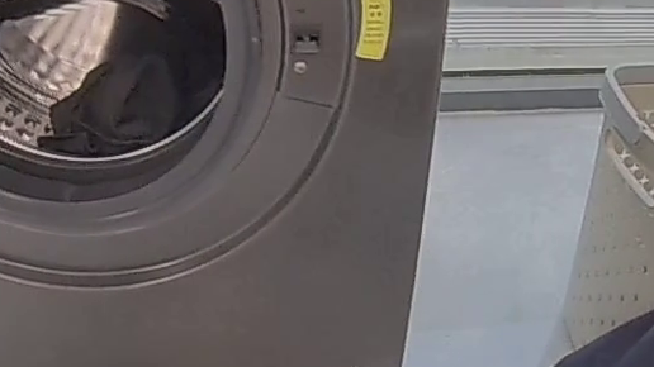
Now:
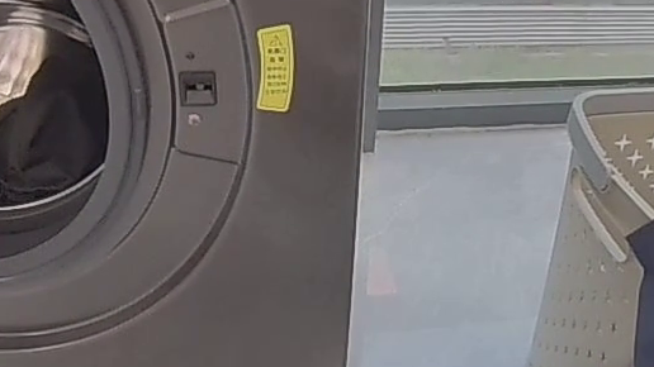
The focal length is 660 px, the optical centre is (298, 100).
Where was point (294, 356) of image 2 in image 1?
[367, 289]
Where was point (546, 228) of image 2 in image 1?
[574, 200]
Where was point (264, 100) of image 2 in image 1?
[363, 50]
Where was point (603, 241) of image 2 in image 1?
[635, 190]
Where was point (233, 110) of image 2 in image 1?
[334, 60]
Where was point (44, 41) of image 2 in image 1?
[116, 17]
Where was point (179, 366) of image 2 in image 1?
[263, 300]
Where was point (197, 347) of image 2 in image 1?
[281, 281]
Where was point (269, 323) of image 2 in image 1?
[348, 257]
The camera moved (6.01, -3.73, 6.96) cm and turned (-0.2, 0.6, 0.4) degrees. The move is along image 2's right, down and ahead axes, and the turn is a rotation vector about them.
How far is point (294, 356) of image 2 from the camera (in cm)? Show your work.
Same point in image 1: (367, 289)
Lens distortion: too large to triangulate
Depth by eye ≈ 50.4 cm
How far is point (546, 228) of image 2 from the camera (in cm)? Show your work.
Same point in image 1: (574, 200)
Lens distortion: too large to triangulate
Depth by eye ≈ 99.0 cm
